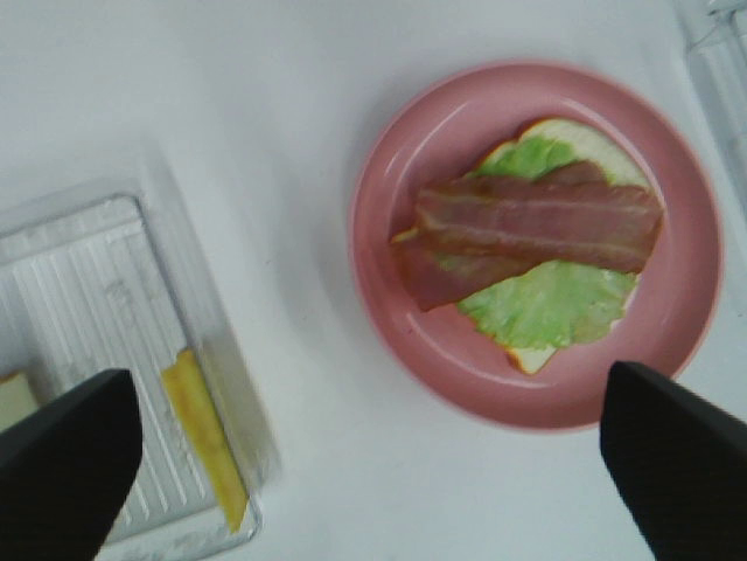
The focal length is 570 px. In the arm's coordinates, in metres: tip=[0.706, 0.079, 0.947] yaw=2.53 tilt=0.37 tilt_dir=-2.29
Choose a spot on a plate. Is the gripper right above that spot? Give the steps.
Plate: pixel (479, 108)
Where the gripper would land: (346, 310)
Error right in the image: about 0.075 m
Error up in the image: about 0.119 m
Image right, in the arm's axes = (cos(yaw), sin(yaw)) = (cos(2.53), sin(2.53)) = (-0.819, 0.574)
Image up, in the arm's axes = (-sin(yaw), cos(yaw)) = (-0.574, -0.819)
Move = error right * image right + error up * image up = 0.075 * (-0.819, 0.574) + 0.119 * (-0.574, -0.819) = (-0.130, -0.054) m
Goal = tip + move = (0.706, 0.079) + (-0.130, -0.054) = (0.576, 0.025) m
Distance to move = sqrt((-0.130)^2 + (-0.054)^2) = 0.141 m
Lined up (within 0.02 m)? 0.141 >= 0.02, so no
